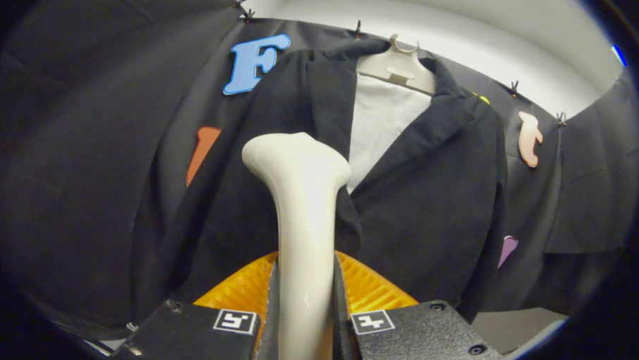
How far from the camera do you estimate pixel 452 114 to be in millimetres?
235

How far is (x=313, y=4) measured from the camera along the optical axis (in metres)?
1.27

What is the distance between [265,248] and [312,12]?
5.957 ft

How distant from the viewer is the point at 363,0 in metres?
1.17

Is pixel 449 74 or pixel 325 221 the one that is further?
pixel 449 74

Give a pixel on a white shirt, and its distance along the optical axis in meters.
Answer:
[381,124], 0.252 meters

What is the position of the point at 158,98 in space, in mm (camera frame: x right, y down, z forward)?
(-561, -313, 590)

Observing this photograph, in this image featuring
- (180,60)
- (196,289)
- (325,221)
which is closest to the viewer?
(325,221)

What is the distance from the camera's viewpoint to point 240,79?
73.7 cm

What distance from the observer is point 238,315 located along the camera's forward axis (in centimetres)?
6.4

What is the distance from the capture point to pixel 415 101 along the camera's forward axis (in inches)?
9.96

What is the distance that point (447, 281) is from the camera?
192 millimetres

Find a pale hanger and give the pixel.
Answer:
(397, 69)

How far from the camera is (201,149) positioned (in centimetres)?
71.0

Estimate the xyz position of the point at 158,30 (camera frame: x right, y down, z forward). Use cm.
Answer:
(-54.5, -56.4, 43.3)

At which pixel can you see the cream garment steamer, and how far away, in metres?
(301,222), 0.122 metres

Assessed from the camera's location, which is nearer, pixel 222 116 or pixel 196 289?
pixel 196 289

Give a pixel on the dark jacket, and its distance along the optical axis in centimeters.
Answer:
(431, 187), 22.1 centimeters

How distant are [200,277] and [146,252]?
0.78m

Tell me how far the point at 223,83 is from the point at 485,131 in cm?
89.7

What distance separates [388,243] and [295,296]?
0.433 feet
